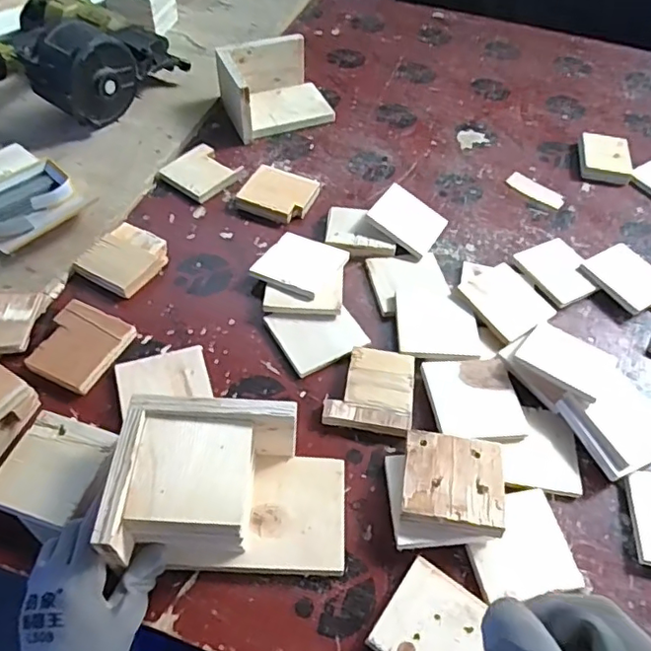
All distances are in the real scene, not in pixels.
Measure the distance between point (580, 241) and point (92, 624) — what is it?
704 millimetres

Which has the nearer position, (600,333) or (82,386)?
(82,386)

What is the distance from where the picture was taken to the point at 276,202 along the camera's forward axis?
30.00 inches

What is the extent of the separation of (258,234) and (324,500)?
36.5 cm

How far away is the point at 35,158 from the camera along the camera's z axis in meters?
0.762

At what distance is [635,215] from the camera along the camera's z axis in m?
0.797

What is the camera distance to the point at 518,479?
54.8cm

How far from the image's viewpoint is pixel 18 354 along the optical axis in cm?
60.3

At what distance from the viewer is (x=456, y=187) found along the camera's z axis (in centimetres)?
81.3

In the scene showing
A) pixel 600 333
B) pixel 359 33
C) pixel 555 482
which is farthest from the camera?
pixel 359 33

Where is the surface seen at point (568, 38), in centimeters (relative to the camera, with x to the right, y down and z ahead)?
(45.8, -54.0, 106.8)

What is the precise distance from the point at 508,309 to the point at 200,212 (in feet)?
1.359

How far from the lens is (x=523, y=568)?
0.499 m

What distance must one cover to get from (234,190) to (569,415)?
1.667ft

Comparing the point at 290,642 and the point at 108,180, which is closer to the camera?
the point at 290,642

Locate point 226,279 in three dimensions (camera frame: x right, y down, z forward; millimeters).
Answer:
(-121, -56, 689)

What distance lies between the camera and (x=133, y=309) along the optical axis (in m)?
0.655

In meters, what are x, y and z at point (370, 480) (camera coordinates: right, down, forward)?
(0.043, 0.150, 0.548)

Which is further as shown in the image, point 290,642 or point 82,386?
point 82,386

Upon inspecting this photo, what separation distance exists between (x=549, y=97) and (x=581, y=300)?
0.444 m

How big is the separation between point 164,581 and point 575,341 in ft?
1.581

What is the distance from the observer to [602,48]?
1046mm

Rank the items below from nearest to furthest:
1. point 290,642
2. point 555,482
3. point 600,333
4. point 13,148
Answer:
1. point 290,642
2. point 555,482
3. point 600,333
4. point 13,148
